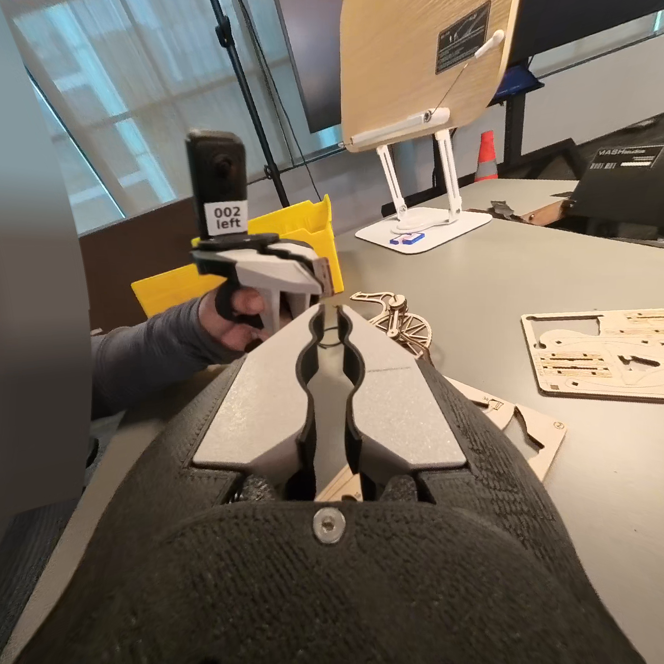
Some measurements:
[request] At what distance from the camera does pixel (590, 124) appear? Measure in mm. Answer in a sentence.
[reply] The estimated depth of pixel (590, 124) from the camera is 2932 millimetres.
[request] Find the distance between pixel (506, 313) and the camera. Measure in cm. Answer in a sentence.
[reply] Relative to the camera, pixel (506, 313) sits at a depth of 26 centimetres.
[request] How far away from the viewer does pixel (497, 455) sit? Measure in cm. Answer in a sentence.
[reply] From the lens, pixel (497, 455) is about 7 centimetres away.
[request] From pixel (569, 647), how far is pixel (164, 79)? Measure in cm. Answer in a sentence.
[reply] The segment joining pixel (569, 647) and pixel (164, 79) has a length of 304 centimetres.
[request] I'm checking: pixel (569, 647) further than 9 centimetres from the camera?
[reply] No.
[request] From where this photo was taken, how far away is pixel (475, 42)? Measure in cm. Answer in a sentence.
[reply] The distance from the camera to pixel (475, 42) is 30 centimetres.
